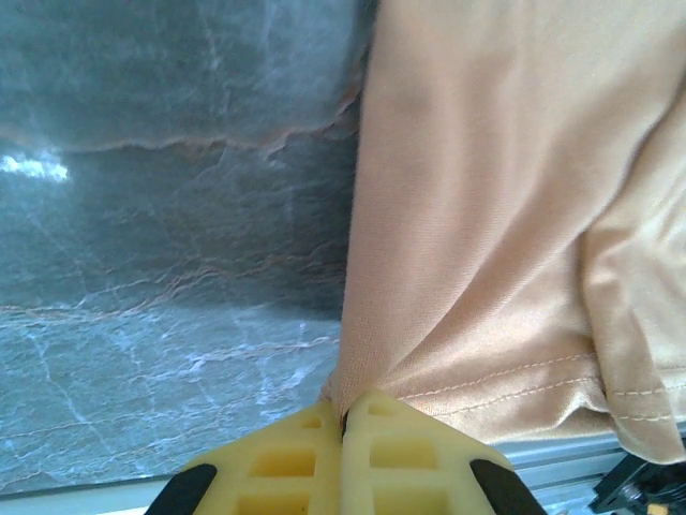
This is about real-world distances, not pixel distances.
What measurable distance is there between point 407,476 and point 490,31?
0.297ft

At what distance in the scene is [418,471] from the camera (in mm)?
63

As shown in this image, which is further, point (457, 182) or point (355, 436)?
point (457, 182)

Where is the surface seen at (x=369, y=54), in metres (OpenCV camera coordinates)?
(0.006, -0.041, 0.085)

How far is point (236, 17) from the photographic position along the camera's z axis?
0.07 m

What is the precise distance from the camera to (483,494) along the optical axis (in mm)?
57

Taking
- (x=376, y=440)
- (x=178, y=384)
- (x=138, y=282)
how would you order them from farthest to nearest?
1. (x=178, y=384)
2. (x=138, y=282)
3. (x=376, y=440)

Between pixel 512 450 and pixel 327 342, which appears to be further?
pixel 512 450

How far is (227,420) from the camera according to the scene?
0.445ft

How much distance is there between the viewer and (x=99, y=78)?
2.88 inches

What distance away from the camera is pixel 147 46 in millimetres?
73

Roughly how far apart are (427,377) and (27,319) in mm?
116

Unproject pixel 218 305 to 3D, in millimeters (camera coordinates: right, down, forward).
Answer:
(-31, 12, 109)

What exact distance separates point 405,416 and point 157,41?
8.0 cm

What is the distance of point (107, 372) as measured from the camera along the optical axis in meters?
0.11

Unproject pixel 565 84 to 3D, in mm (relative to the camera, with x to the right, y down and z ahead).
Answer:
(59, -46, 109)

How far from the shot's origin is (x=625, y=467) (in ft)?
0.97

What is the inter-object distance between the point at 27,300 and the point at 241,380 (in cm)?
6.0

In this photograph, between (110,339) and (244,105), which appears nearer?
(244,105)

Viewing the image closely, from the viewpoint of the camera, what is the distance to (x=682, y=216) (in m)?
0.14

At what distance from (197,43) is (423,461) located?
8.3 cm

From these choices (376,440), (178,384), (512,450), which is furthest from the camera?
(512,450)

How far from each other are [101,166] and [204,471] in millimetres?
59
